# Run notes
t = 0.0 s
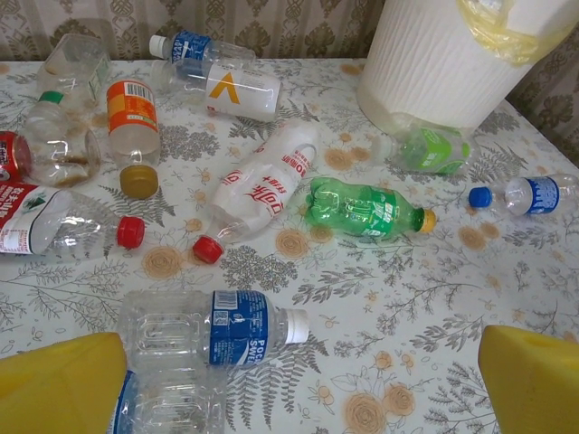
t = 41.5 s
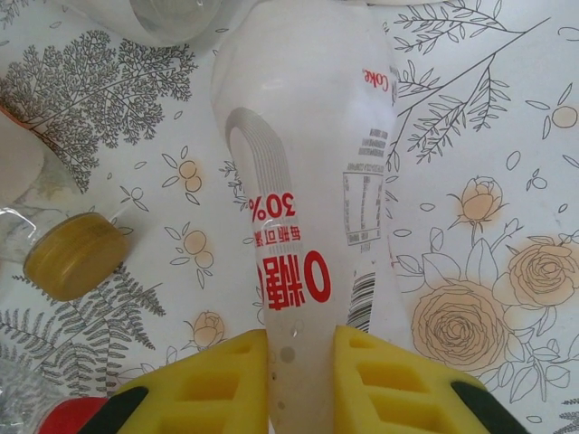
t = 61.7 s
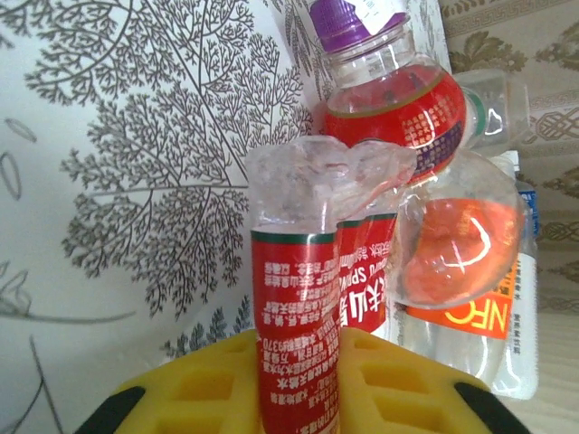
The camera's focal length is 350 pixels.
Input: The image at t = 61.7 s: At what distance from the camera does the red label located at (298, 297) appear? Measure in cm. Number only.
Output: 6.5
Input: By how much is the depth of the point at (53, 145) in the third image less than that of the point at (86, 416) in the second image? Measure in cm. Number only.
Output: 8.0
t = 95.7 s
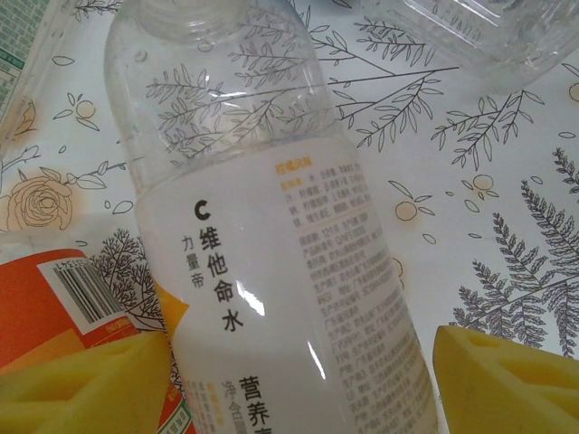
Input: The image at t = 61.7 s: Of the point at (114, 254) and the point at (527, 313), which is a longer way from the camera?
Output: point at (527, 313)
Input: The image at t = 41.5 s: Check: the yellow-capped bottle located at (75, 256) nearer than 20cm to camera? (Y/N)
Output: Y.
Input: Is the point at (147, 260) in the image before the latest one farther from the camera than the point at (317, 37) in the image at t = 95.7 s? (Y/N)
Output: N.
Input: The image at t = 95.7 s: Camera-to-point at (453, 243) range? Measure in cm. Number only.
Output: 14.1
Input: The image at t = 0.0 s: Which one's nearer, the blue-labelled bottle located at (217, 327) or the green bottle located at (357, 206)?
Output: blue-labelled bottle
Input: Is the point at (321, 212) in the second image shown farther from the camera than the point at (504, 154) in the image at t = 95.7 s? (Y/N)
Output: N.
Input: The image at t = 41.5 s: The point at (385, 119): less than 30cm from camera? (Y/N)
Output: Y.
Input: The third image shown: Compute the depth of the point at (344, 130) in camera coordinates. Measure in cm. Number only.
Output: 13.2
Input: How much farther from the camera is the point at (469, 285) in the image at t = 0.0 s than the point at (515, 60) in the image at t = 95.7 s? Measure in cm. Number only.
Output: 29.6
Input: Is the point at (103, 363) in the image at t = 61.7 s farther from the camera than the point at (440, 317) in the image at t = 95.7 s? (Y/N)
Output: N.
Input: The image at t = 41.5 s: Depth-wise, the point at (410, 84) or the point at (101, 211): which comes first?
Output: point at (410, 84)
